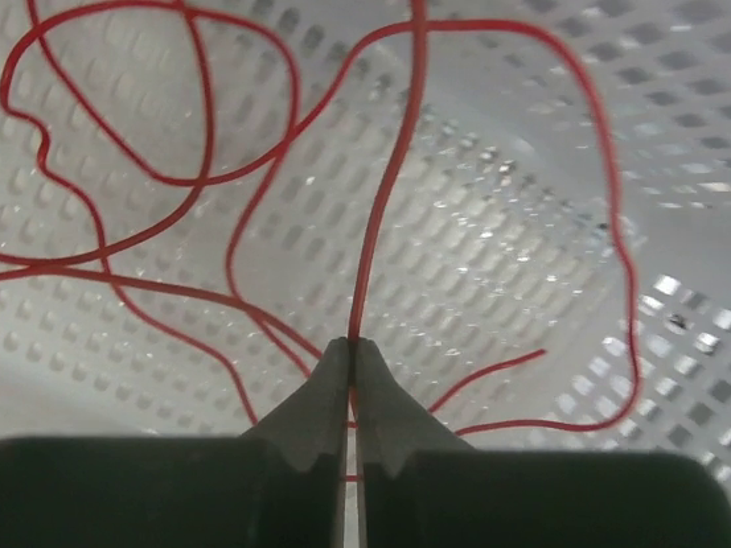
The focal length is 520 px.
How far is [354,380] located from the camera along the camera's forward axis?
0.112 metres

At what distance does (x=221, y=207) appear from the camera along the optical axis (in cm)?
19.2

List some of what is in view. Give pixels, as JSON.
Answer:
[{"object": "red cable", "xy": [382, 198]}]

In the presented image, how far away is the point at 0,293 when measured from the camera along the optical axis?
196 millimetres

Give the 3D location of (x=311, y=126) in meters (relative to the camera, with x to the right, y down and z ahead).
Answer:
(-0.019, -0.053, 0.186)

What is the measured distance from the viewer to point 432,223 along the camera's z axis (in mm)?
203

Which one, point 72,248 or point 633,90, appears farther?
point 72,248

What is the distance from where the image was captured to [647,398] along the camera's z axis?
192mm

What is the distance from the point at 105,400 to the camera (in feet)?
0.704

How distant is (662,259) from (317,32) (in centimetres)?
15.4

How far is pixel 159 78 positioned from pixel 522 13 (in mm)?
118

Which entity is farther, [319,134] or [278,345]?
[278,345]

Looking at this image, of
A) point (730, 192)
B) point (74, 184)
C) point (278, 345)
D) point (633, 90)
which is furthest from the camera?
point (278, 345)

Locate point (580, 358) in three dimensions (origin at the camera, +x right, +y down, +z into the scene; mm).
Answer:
(91, 36, 217)

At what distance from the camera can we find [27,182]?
0.183m

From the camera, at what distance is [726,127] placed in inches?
5.21

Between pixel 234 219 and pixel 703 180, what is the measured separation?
158 millimetres

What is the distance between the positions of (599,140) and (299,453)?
0.494 feet
